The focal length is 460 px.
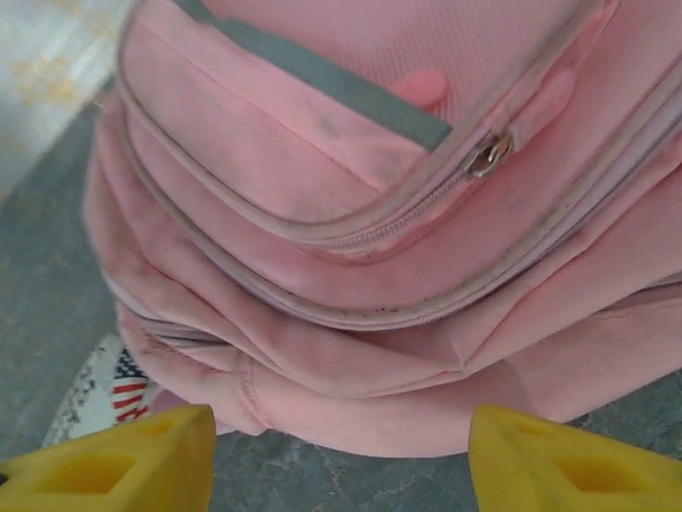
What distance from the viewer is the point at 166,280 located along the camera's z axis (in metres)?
0.202

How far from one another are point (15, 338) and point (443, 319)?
1.279 ft

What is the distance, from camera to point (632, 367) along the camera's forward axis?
0.147m

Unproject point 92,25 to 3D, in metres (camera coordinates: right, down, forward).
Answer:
(-0.207, -0.192, 0.380)

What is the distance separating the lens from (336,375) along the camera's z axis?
0.159 m

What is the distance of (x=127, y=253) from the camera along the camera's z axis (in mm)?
216

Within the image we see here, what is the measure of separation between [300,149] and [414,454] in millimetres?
118

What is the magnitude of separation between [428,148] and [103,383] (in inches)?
8.68

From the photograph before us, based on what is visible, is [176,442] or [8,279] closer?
[176,442]

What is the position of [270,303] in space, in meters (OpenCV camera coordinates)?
(-0.027, 0.018, 0.177)

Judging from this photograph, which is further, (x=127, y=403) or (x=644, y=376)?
(x=127, y=403)

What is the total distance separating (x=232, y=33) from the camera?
0.172 metres

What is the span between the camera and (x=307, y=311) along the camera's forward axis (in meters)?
0.165

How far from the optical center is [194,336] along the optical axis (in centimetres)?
18.7

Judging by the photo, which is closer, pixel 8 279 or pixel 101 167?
pixel 101 167

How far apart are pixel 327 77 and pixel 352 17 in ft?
0.127

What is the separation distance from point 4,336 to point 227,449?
0.929 feet

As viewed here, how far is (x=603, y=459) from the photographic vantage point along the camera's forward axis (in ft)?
0.232

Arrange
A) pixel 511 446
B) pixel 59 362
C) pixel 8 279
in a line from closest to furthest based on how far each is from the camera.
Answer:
pixel 511 446
pixel 59 362
pixel 8 279

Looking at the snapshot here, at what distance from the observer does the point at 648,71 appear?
0.429 feet

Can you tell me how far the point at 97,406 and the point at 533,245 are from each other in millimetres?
234

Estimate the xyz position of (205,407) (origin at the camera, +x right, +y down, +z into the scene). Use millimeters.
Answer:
(-26, 29, 88)

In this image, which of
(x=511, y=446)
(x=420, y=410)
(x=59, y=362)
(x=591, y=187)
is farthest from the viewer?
(x=59, y=362)
